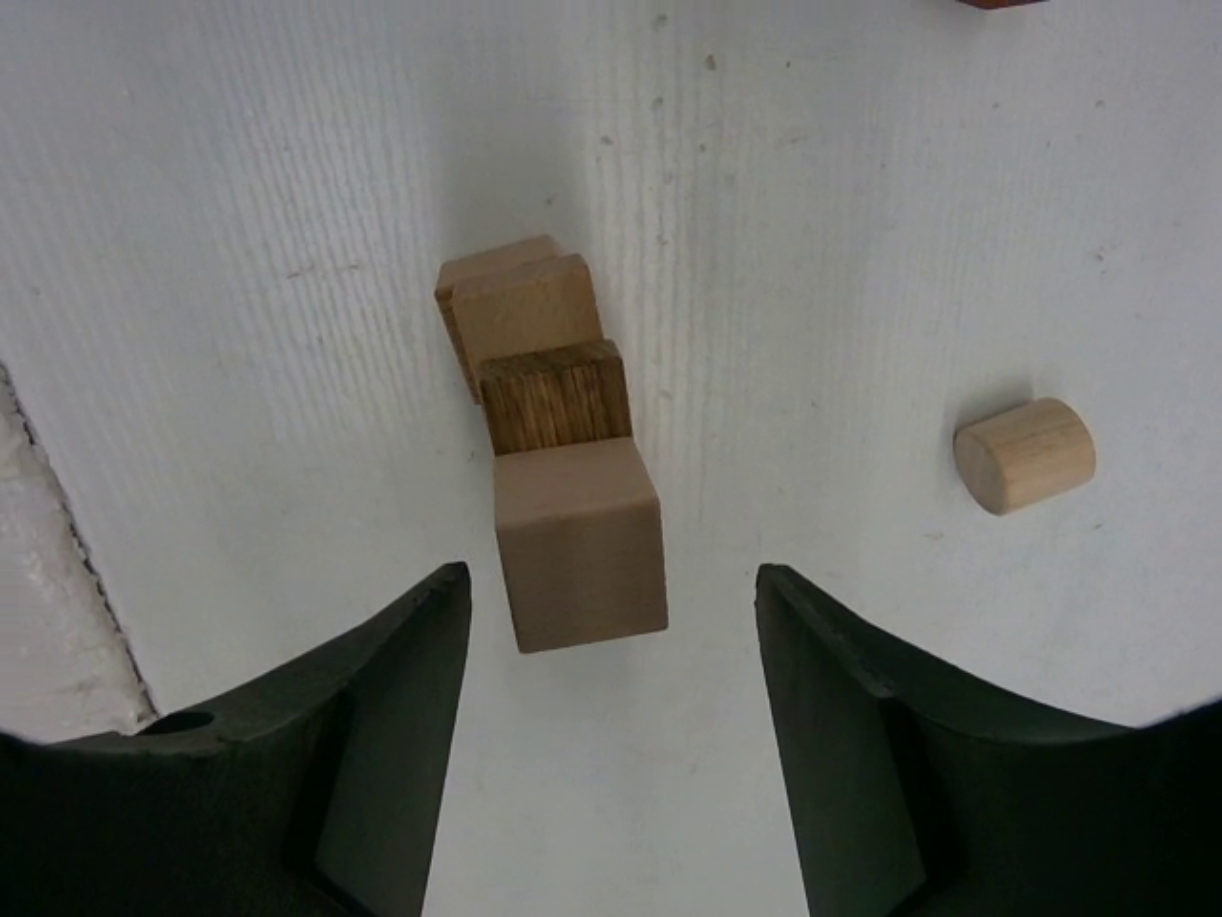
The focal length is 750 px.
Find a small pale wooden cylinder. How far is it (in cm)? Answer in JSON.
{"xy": [1024, 453], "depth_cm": 22.2}
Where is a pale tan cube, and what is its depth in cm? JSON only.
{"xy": [579, 541], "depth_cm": 13.6}
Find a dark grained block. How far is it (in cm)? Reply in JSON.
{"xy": [554, 396], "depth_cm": 15.5}
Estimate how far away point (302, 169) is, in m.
0.18
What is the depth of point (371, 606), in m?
0.24
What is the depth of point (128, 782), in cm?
4.6
